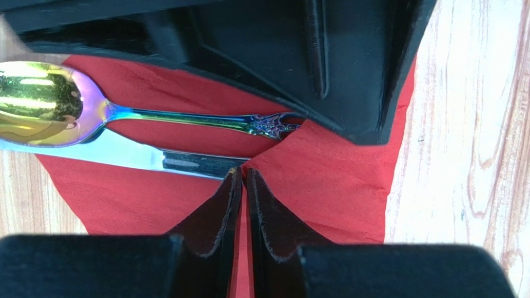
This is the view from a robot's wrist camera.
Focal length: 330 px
L/R offset from the gripper to the red paper napkin located at (329, 175): Right 4 cm
the shiny spoon located at (32, 101) side relative to gripper (left/right): Left
remaining TCP advance to the shiny spoon located at (32, 101): 3 cm
the silver knife located at (114, 150) lateral displacement from the fingertips: Left 7 cm
